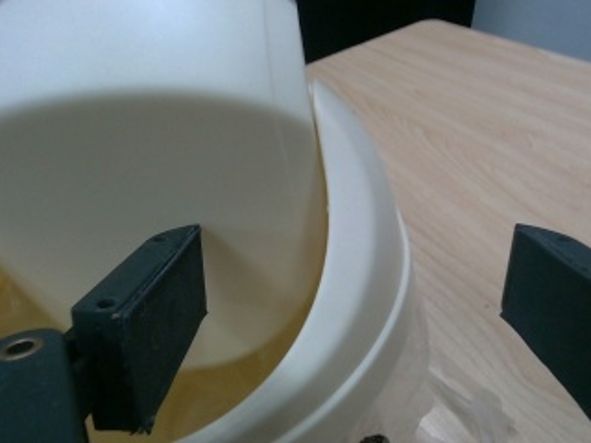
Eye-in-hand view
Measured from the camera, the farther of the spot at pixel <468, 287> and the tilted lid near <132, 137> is the spot at pixel <468, 287>.
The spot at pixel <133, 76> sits 11cm from the camera.
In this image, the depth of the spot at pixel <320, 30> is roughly 139cm.
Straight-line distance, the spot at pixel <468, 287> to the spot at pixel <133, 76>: 23cm.
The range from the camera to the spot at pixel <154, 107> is 11cm.
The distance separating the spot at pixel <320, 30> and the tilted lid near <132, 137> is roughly 144cm.
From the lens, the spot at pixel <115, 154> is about 12cm away.
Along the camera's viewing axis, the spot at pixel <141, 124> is 11cm out.
